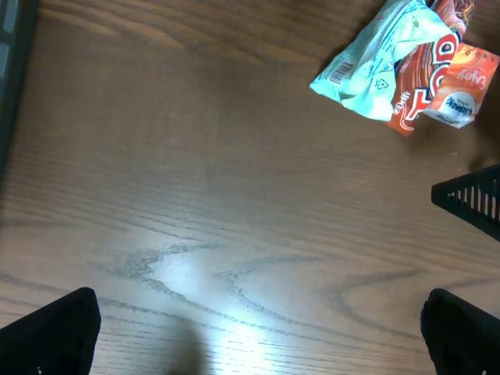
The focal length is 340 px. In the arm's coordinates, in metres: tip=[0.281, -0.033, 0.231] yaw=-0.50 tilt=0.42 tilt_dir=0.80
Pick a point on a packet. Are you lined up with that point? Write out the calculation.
Packet: at (461, 92)
Spot straight below the gripper: (229, 209)
Offset right in the image ≈ 0.212 m
Offset up in the image ≈ 0.114 m
Image right, in the arm's axes = (cos(yaw), sin(yaw)) = (cos(-0.50), sin(-0.50)) = (0.878, -0.479)
Image up, in the arm's axes = (-sin(yaw), cos(yaw)) = (0.479, 0.878)
Move = offset right * image right + offset up * image up = 0.212 * (0.878, -0.479) + 0.114 * (0.479, 0.878) = (0.241, -0.001) m
New position = tip + move = (0.281, -0.033) + (0.241, -0.001) = (0.522, -0.034) m
Length of the move = sqrt(0.241^2 + (-0.001)^2) = 0.241 m
Lined up (within 0.02 m)? 0.241 >= 0.02, so no
